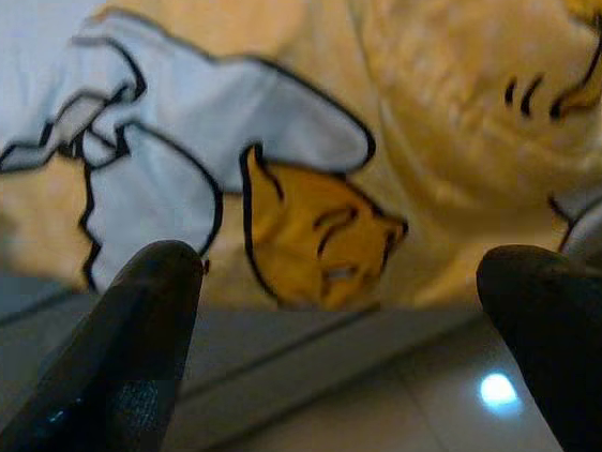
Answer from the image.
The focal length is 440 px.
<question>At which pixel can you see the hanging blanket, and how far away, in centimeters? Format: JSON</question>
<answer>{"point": [322, 183], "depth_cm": 31.0}</answer>
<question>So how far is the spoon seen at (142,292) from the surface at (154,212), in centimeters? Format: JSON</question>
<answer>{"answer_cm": null}</answer>
